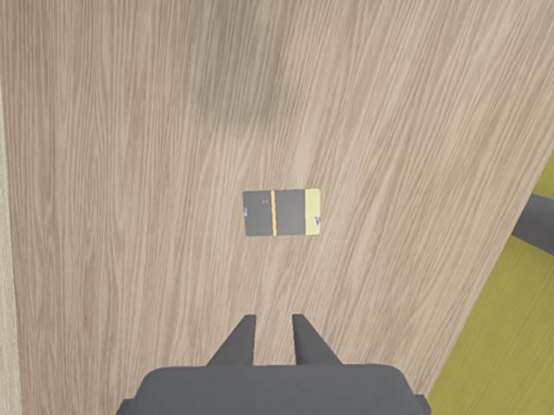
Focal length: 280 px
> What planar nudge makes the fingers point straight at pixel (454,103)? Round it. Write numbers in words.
Right: eighteen centimetres and up: eleven centimetres
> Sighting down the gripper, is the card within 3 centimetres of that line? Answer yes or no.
Yes
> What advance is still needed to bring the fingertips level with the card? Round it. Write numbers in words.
Eighteen centimetres
